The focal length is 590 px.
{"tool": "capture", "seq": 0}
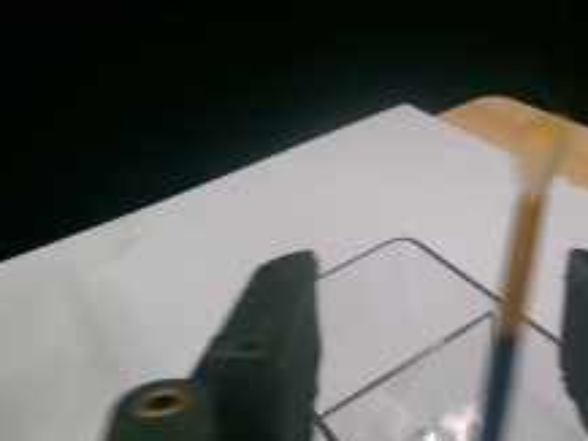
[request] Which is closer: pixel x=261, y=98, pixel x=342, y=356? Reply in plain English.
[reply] Out of pixel x=261, y=98 and pixel x=342, y=356, closest to the camera is pixel x=342, y=356.
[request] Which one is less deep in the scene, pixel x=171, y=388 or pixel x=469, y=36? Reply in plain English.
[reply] Between pixel x=171, y=388 and pixel x=469, y=36, the one closer to the camera is pixel x=171, y=388.
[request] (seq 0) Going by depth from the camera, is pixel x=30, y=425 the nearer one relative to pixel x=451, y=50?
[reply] yes
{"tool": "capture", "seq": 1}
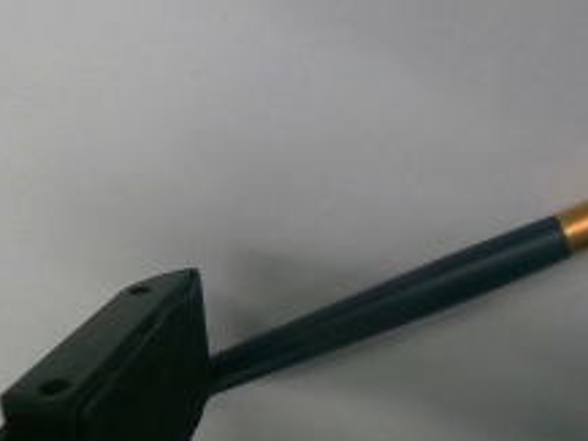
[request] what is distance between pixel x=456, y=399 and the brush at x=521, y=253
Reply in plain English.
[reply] distance from pixel x=456, y=399 to the brush at x=521, y=253 is roughly 3.4 cm
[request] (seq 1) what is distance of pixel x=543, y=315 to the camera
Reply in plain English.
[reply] The depth of pixel x=543, y=315 is 11.1 cm.
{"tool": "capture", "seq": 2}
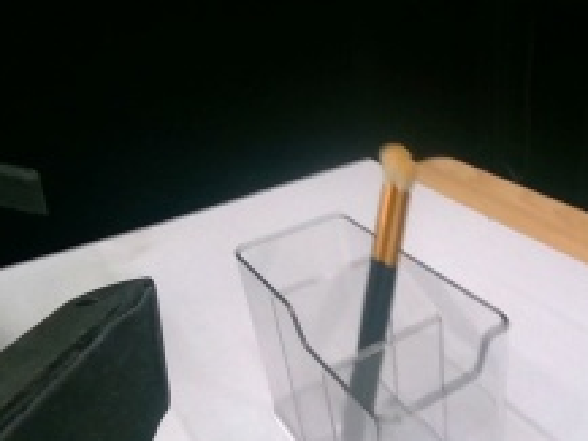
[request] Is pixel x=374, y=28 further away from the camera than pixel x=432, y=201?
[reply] yes
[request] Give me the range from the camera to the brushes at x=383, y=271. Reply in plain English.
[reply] The distance from the camera to the brushes at x=383, y=271 is 27.0 cm.
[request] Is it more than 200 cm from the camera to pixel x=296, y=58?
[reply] no
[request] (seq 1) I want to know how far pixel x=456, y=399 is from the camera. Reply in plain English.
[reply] The camera is separated from pixel x=456, y=399 by 11.7 cm.
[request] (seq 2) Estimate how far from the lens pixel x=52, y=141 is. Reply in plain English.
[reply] In camera coordinates, pixel x=52, y=141 has a depth of 103.5 cm.
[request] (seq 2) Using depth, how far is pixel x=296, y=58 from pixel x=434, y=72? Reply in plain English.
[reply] The direct distance between pixel x=296, y=58 and pixel x=434, y=72 works out to 35.0 cm.
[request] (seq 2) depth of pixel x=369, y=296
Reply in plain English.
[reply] The distance between the camera and pixel x=369, y=296 comes out to 27.1 cm.
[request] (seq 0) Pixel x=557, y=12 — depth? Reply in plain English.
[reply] Measured from the camera, pixel x=557, y=12 is 126.4 cm away.
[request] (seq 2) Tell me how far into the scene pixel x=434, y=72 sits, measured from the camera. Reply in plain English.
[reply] Pixel x=434, y=72 appears at a camera distance of 133.3 cm.
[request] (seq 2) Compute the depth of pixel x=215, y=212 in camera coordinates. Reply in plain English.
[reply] Measured from the camera, pixel x=215, y=212 is 59.3 cm away.
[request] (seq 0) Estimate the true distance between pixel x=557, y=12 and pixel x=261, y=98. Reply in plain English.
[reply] The estimated distance from pixel x=261, y=98 to pixel x=557, y=12 is 73.5 cm.
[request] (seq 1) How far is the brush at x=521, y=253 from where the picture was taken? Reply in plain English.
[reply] The distance between the lens and the brush at x=521, y=253 is 10.8 cm.
